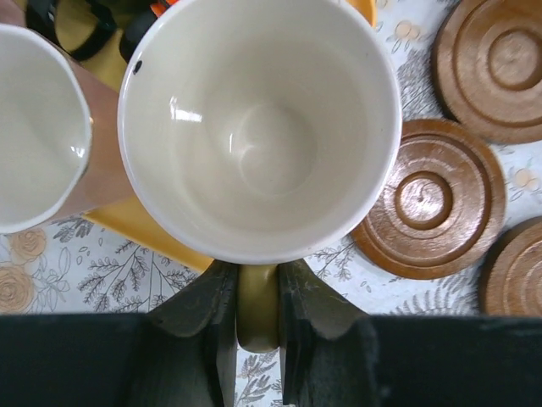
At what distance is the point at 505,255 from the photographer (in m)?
0.246

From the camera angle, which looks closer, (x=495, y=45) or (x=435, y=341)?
(x=435, y=341)

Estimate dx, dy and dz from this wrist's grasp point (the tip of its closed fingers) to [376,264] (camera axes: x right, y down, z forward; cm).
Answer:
(7.5, 2.1, 10.0)

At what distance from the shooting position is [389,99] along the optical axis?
0.103m

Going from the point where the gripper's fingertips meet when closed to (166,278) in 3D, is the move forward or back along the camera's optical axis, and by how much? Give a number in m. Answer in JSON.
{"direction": "forward", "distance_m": 0.114}

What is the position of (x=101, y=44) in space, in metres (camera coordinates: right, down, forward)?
(-0.108, -0.101, 0.230)

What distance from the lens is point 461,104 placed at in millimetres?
241

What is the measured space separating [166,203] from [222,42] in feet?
0.177

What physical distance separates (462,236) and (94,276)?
10.36 inches

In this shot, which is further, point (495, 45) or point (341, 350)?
point (495, 45)

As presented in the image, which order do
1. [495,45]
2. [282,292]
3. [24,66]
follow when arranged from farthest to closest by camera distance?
[495,45] → [24,66] → [282,292]

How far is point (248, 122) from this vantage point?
0.458 ft

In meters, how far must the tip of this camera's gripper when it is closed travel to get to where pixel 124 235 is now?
0.136

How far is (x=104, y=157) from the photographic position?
0.158 metres

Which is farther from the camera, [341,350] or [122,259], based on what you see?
[122,259]

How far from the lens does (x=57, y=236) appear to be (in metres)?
0.262

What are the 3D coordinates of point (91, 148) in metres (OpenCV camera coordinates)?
(-0.071, -0.022, 0.143)

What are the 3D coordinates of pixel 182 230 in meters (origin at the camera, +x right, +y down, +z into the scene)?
(-0.026, 0.008, 0.107)

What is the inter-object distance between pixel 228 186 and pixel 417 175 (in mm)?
162

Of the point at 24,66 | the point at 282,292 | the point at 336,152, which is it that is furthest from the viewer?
the point at 24,66

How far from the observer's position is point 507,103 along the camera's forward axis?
9.52 inches

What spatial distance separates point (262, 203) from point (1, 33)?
122mm

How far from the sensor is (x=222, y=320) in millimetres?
71

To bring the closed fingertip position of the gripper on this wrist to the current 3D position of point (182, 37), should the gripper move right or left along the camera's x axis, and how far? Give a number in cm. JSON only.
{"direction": "left", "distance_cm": 2.4}

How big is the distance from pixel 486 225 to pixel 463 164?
44 mm

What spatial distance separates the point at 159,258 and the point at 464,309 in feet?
0.734

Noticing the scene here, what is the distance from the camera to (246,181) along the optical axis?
140 millimetres
